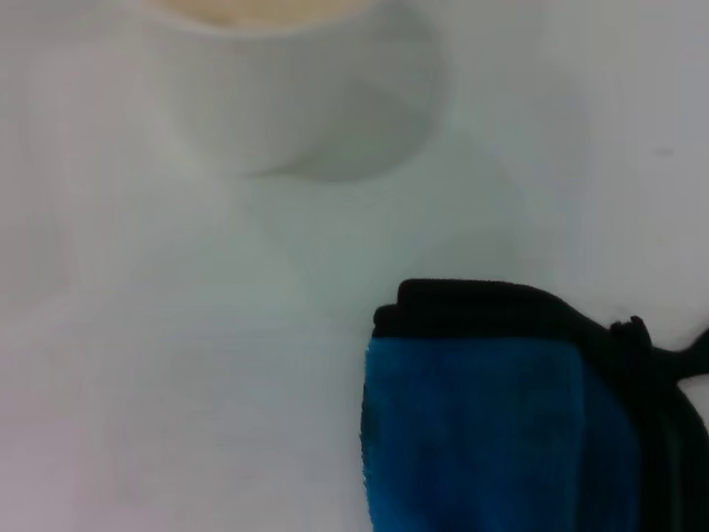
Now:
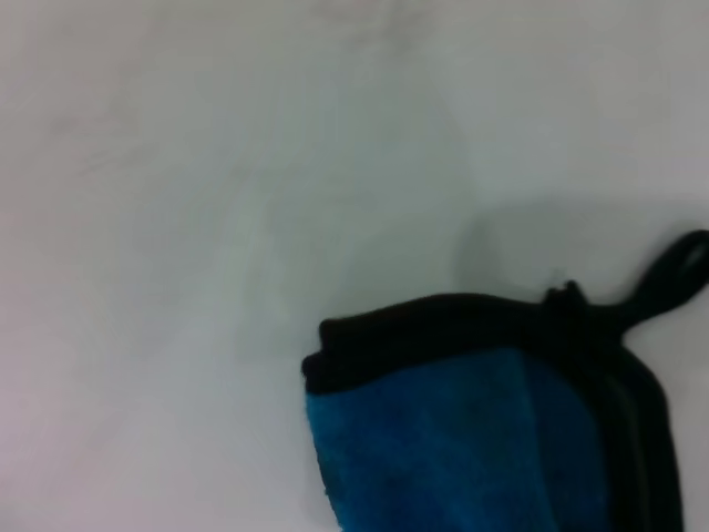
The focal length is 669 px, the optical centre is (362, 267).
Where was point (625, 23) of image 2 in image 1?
out of view
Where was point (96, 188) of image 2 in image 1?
out of view
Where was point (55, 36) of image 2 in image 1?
out of view
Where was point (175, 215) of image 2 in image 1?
out of view
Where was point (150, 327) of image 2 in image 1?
out of view
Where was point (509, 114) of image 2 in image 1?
out of view
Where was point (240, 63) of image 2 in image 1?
out of view
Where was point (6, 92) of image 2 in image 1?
out of view
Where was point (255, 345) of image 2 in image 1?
out of view
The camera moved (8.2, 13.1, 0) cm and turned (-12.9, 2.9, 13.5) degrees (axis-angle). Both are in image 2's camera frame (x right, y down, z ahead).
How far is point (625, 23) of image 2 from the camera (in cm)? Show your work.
Match in image 1: out of view, so can't triangulate
Estimated depth ≈ 19.6 cm
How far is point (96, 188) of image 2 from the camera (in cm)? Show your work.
Match in image 1: out of view, so can't triangulate
Estimated depth ≈ 17.5 cm
